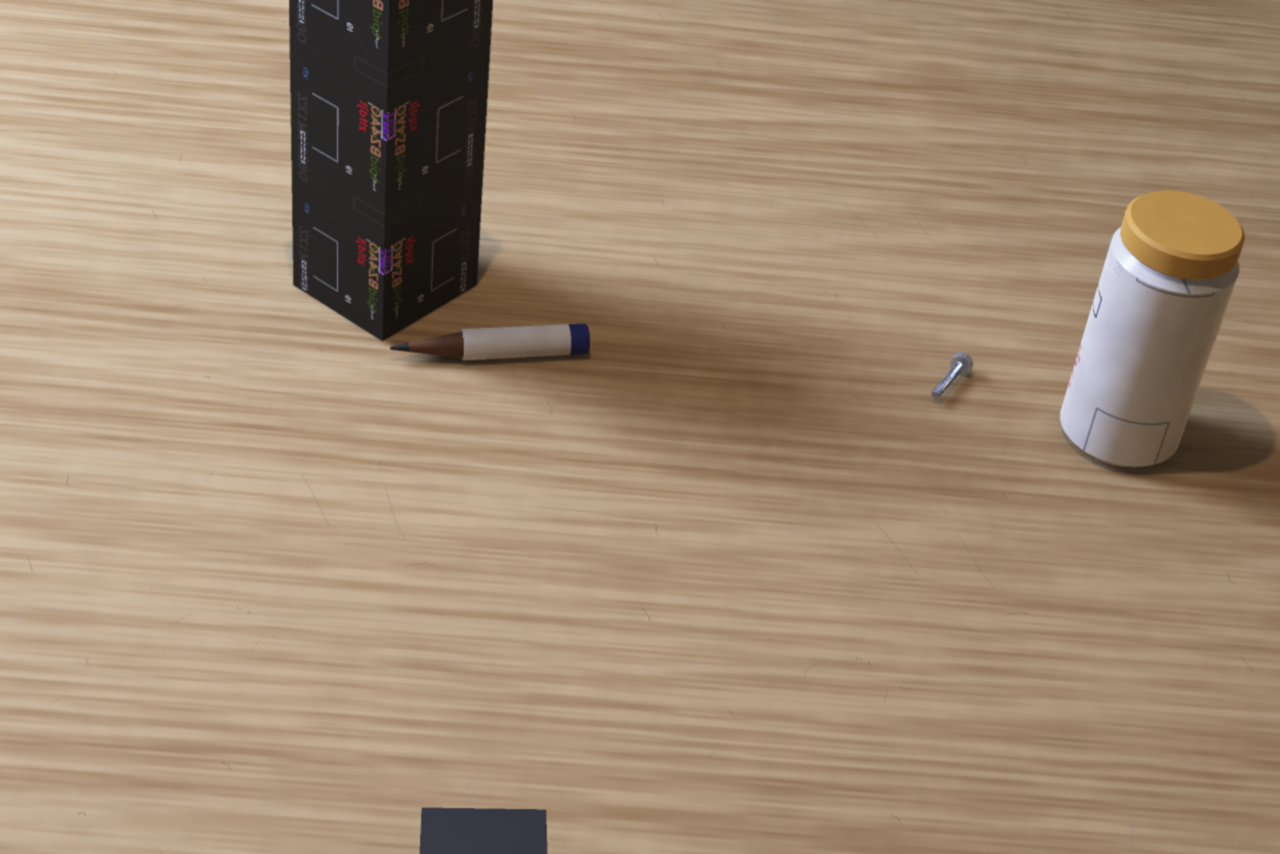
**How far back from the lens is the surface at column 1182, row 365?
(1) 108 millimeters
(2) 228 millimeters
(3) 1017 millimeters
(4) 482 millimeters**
(3)

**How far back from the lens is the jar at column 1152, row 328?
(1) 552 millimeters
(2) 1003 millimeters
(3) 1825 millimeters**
(2)

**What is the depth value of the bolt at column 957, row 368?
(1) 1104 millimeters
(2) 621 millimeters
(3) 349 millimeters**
(1)

